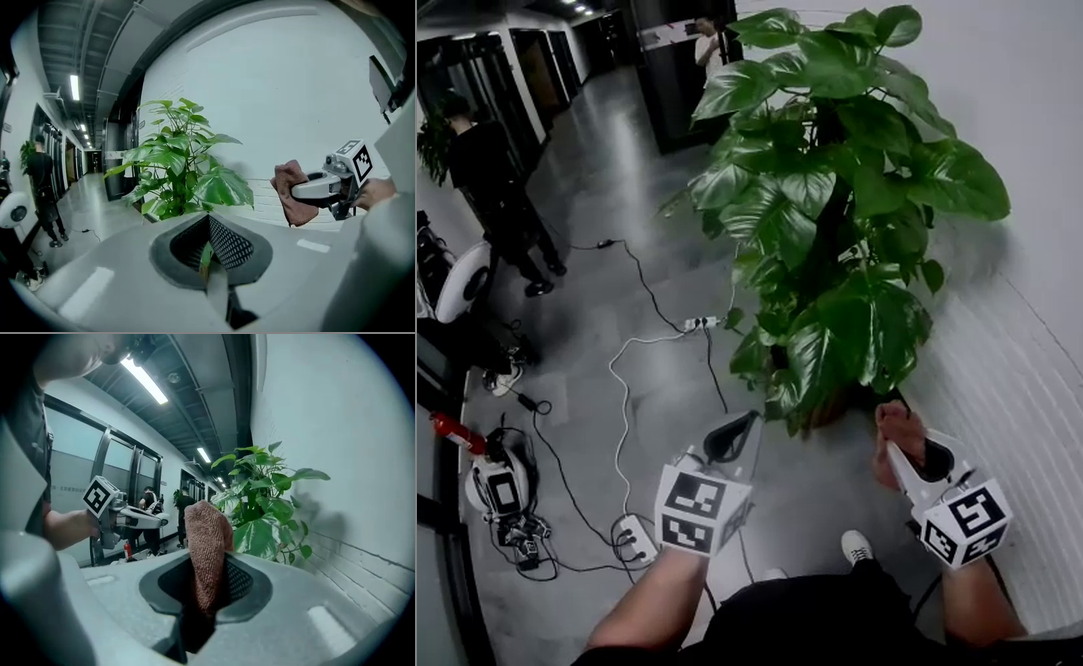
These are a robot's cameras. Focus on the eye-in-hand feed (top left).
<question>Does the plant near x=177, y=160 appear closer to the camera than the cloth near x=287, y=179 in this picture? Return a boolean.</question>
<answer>false</answer>
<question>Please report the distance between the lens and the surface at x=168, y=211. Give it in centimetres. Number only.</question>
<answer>52.7</answer>
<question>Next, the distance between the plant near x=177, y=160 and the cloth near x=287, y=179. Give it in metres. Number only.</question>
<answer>0.344</answer>
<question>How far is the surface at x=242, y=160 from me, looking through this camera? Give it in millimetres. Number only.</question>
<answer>728</answer>
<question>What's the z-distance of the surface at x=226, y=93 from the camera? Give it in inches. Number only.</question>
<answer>28.6</answer>
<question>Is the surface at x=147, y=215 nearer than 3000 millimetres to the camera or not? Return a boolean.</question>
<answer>true</answer>
